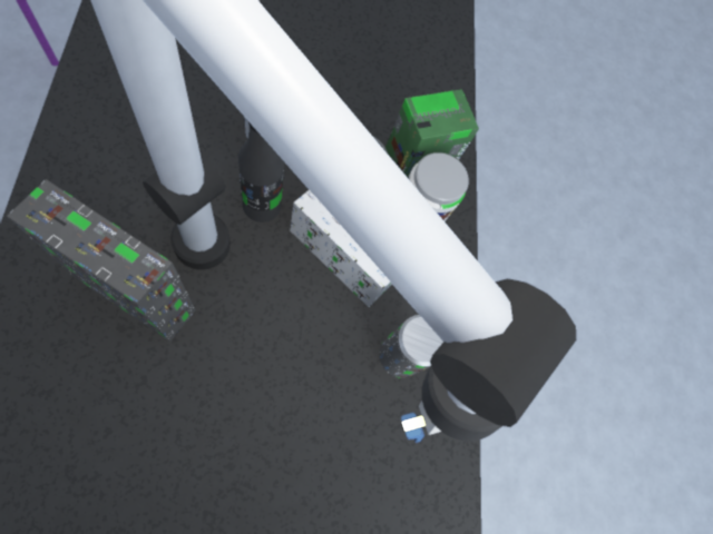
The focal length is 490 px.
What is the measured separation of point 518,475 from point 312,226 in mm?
1249

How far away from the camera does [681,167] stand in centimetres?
210.6

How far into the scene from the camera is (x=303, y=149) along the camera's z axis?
0.266m

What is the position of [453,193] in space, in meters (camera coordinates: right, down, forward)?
(0.134, -0.102, 0.681)

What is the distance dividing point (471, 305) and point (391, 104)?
68.8 centimetres

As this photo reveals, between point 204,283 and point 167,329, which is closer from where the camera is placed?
point 167,329

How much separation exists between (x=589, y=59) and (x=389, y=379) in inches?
83.49

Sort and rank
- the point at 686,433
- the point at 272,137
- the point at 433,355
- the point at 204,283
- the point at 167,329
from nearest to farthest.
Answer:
the point at 272,137 → the point at 433,355 → the point at 167,329 → the point at 204,283 → the point at 686,433

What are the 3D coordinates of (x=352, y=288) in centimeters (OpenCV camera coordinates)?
(-0.6, 3.3, 74.7)

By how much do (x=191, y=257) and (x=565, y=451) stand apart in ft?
4.660

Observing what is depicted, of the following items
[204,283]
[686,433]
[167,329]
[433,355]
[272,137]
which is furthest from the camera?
[686,433]

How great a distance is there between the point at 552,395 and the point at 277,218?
4.199 feet

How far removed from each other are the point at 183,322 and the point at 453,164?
438mm

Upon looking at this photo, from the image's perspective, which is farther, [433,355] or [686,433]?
[686,433]

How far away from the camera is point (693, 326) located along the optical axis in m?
1.847

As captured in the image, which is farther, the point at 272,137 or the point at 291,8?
the point at 291,8

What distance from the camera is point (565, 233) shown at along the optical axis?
188.8 centimetres

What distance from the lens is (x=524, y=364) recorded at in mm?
275

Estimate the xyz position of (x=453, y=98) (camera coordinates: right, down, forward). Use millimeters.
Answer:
(140, -243, 712)

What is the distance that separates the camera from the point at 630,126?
2.134 metres

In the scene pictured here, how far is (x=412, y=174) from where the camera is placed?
27.57 inches

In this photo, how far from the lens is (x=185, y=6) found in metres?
0.252

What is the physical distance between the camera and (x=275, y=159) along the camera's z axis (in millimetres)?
632
